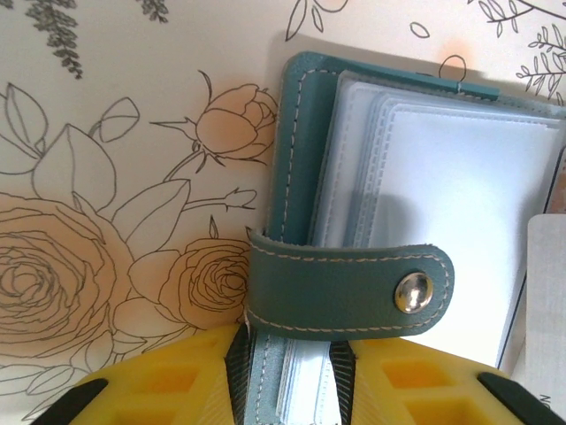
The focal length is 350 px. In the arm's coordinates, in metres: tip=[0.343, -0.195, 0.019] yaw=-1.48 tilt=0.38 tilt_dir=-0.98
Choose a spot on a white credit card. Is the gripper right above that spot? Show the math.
White credit card: at (543, 376)
Where the gripper would land: (292, 339)
Error right in the picture ≈ 0.076 m
Error up in the picture ≈ -0.021 m
Picture right, in the arm's axes = (cos(yaw), sin(yaw)) = (cos(-1.48), sin(-1.48)) = (0.091, -0.996)
Picture up, in the arm's axes = (-sin(yaw), cos(yaw)) = (0.996, 0.091)
Move = error right × picture right + error up × picture up = 0.076 × (0.091, -0.996) + (-0.021) × (0.996, 0.091) = (-0.014, -0.078) m
Target = tip + move = (0.343, -0.195) + (-0.014, -0.078) = (0.329, -0.273) m
Length of the move = √((-0.014)² + (-0.078)²) = 0.079 m
Lined up (within 0.02 m)? 0.079 ≥ 0.02, so no
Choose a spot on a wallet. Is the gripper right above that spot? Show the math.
Wallet: at (409, 174)
Where the gripper would land: (292, 339)
Error right in the picture ≈ 0.029 m
Error up in the picture ≈ 0.045 m
Picture right, in the arm's axes = (cos(yaw), sin(yaw)) = (cos(-1.48), sin(-1.48)) = (0.091, -0.996)
Picture up, in the arm's axes = (-sin(yaw), cos(yaw)) = (0.996, 0.091)
Move = error right × picture right + error up × picture up = 0.029 × (0.091, -0.996) + 0.045 × (0.996, 0.091) = (0.047, -0.025) m
Target = tip + move = (0.343, -0.195) + (0.047, -0.025) = (0.390, -0.220) m
Length of the move = √(0.047² + (-0.025)²) = 0.053 m
Lined up (within 0.02 m)? 0.053 ≥ 0.02, so no
